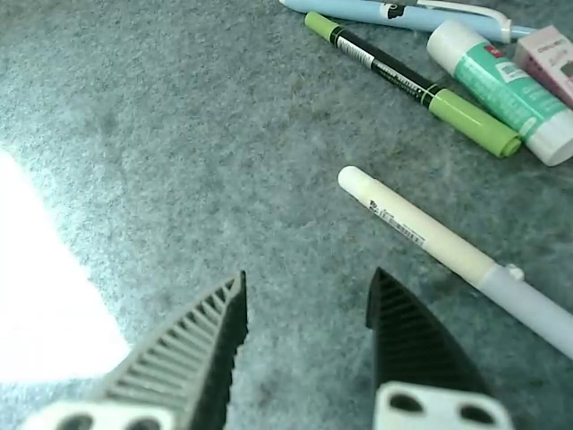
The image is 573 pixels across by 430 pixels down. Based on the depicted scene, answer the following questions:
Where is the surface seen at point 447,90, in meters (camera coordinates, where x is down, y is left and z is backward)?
(-0.052, -0.066, -0.166)

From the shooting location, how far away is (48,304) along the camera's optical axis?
0.683 ft

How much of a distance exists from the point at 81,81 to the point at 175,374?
0.801 feet

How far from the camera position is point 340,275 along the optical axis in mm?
162

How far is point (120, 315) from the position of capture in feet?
0.626

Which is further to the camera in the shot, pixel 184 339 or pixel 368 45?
pixel 368 45

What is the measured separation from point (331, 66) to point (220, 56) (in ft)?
0.221

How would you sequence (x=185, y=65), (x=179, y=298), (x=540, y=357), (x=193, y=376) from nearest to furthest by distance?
(x=193, y=376) < (x=540, y=357) < (x=179, y=298) < (x=185, y=65)

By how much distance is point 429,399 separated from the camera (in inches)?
3.01

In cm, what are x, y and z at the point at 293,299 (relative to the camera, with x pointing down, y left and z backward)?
(3.4, -0.3, -16.5)

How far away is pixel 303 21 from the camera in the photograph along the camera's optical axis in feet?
0.711

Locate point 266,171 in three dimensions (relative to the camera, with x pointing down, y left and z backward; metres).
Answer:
(-0.022, 0.009, -0.190)

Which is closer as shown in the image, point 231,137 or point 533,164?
point 533,164

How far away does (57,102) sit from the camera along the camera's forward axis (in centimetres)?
26.7

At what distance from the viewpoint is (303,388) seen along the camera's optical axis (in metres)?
0.153

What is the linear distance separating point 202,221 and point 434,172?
10.6cm

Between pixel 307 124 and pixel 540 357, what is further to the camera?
pixel 307 124

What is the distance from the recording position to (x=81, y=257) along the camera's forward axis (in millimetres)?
211

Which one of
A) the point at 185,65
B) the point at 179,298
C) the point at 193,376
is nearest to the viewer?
the point at 193,376

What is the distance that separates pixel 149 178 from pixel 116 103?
6.4cm

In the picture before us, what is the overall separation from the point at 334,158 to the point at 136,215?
4.17 inches

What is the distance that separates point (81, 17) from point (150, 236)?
192 mm

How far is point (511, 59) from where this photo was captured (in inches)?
6.64
